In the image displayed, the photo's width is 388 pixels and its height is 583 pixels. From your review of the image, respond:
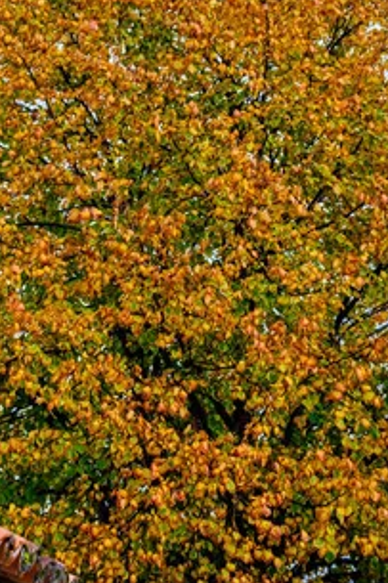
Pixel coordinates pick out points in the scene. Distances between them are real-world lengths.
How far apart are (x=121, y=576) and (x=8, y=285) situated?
3101 mm

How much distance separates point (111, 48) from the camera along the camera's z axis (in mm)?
14984

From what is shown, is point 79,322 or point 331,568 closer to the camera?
point 79,322

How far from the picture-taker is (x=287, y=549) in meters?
11.6

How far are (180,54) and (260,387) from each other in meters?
4.97

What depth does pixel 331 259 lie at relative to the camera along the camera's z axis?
13492 millimetres

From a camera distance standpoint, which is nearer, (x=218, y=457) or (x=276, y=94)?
(x=218, y=457)

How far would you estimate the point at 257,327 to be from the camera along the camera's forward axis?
12.5 meters

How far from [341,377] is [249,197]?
2.05 m

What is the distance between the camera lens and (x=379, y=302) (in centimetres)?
1374

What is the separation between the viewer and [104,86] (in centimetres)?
1369

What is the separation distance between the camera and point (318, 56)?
14.6 m

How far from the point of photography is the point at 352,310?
14.0 metres

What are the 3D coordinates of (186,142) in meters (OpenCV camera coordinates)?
(-0.08, -1.67, 13.57)

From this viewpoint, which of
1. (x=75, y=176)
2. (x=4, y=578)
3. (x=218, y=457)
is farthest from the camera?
(x=75, y=176)

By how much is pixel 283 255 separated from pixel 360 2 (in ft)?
15.5

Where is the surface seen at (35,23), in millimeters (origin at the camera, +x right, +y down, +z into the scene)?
(-1881, -3171, 14244)

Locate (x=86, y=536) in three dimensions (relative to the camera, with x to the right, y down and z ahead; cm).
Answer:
(-102, 233, 1179)

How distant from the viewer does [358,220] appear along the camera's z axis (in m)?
14.2

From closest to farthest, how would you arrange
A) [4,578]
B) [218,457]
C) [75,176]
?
[4,578] → [218,457] → [75,176]

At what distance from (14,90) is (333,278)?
4.21 metres

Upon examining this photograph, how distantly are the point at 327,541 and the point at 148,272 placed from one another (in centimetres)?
304

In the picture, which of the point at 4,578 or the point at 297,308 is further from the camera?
the point at 297,308
